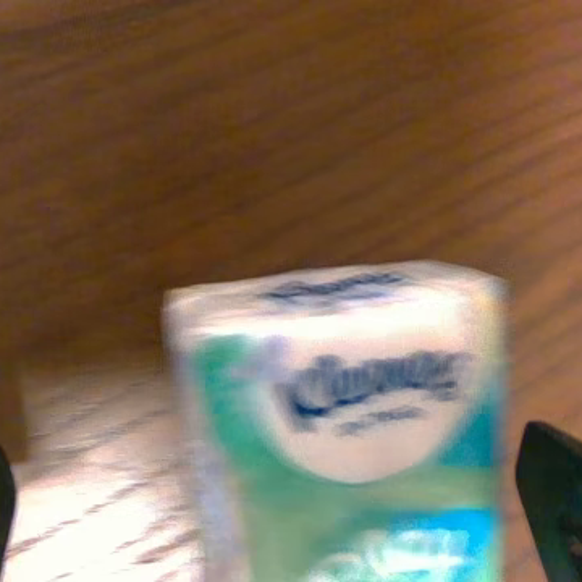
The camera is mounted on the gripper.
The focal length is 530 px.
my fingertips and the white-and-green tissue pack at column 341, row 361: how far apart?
33 millimetres
